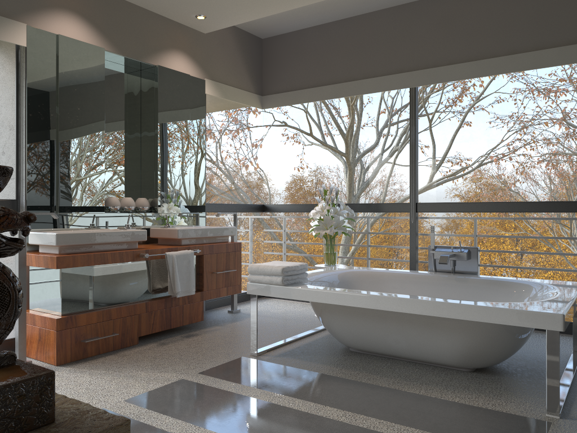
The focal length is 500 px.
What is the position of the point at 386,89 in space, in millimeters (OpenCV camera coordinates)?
(960, -1199, 4906)

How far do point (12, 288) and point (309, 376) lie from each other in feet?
8.36

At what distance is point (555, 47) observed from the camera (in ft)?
13.4

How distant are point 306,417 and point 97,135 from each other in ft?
9.02

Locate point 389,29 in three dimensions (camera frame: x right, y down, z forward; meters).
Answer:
(0.99, -1.78, 4.90)

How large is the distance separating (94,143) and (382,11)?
302cm

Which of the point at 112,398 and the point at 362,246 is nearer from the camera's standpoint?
the point at 112,398

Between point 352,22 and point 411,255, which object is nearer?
point 411,255

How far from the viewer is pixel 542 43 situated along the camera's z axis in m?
4.14

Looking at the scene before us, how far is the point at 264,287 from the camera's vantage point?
341 cm

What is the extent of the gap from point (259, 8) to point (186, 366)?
305 centimetres

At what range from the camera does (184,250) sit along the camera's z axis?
413cm

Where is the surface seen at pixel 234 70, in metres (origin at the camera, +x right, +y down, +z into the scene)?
(-0.58, -1.52, 5.38)

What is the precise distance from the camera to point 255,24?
5350 millimetres

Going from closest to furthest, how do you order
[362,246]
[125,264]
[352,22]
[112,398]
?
[112,398], [125,264], [352,22], [362,246]

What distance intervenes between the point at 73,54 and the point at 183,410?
9.11 feet

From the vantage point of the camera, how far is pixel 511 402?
2.60m

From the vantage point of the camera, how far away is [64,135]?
12.3ft

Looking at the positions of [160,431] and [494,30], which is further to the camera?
[494,30]

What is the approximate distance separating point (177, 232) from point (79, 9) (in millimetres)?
1894

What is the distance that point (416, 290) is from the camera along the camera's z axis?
3947 millimetres

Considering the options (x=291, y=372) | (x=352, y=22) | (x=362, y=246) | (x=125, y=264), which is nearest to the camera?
(x=291, y=372)

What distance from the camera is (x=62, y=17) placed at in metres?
3.76
